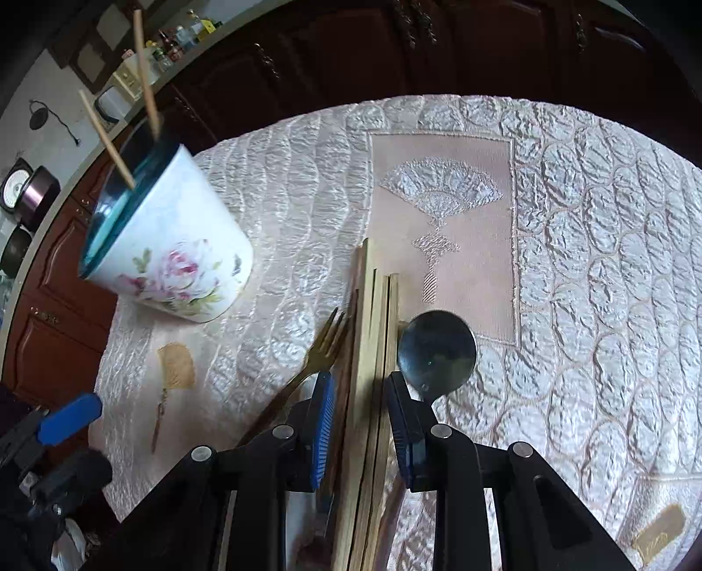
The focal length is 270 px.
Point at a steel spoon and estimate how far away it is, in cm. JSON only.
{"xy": [436, 352], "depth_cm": 12.2}
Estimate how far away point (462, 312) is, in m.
0.134
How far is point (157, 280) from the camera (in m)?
0.136
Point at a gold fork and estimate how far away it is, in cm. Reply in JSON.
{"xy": [322, 347], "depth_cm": 15.4}
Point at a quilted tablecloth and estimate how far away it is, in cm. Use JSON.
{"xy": [570, 246], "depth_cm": 11.8}
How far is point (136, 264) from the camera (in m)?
0.118
